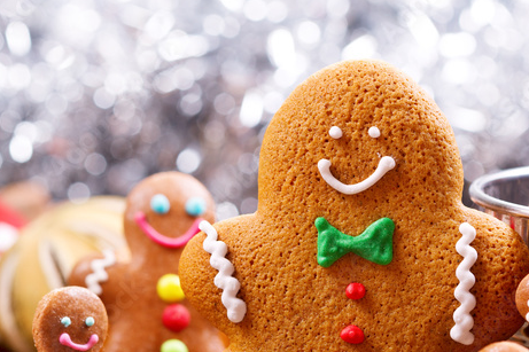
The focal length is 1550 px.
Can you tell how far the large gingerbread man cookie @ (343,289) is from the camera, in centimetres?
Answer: ~51.5cm.
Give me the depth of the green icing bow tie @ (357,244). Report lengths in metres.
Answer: ~0.510m.
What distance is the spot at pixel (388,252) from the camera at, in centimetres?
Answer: ~51.0cm.
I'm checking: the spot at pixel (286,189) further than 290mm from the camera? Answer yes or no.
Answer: Yes.
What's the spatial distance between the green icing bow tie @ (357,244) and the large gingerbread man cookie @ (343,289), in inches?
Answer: ~0.6in.
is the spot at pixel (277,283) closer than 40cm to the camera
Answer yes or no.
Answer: No.
